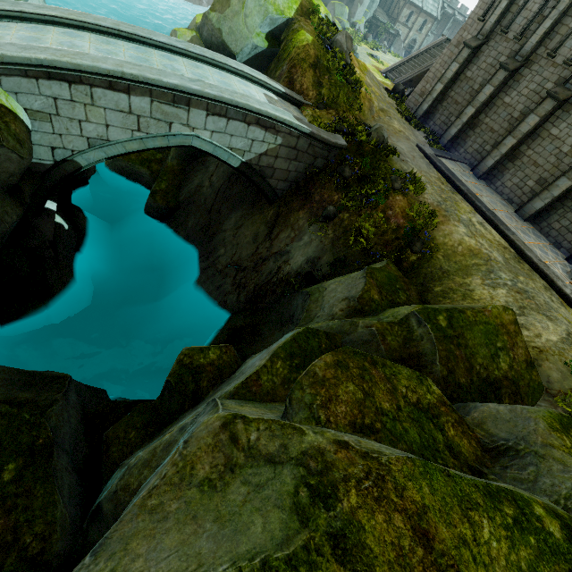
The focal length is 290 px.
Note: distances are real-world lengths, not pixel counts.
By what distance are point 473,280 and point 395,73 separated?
30624mm

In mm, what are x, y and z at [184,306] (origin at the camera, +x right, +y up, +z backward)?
(-5074, -1006, -14305)

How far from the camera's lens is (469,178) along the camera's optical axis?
1533cm

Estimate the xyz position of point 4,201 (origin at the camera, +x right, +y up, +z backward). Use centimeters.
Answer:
(-730, 219, -741)

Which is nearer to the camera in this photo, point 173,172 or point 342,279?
point 342,279

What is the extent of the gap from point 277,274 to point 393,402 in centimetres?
869

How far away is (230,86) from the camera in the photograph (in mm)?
10352

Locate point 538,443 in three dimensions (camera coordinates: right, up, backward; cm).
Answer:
(372, -233, -422)

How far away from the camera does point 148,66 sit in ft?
26.6

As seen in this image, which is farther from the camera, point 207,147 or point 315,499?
point 207,147

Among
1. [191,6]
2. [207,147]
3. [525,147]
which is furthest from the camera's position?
[191,6]

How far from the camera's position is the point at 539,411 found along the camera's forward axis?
4.66 metres

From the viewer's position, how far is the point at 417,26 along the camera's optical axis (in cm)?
5506

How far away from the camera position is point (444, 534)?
8.04ft

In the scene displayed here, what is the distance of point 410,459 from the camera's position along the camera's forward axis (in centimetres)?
287

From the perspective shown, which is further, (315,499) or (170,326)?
(170,326)

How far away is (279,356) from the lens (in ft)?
20.4

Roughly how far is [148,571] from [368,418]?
3.02 metres

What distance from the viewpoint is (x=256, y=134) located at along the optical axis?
33.7ft

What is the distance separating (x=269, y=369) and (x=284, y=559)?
3.88 m

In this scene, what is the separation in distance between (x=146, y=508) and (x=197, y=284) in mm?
12319

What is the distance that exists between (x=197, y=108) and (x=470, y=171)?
49.9 ft

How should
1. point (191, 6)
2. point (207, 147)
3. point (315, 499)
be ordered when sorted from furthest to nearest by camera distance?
1. point (191, 6)
2. point (207, 147)
3. point (315, 499)
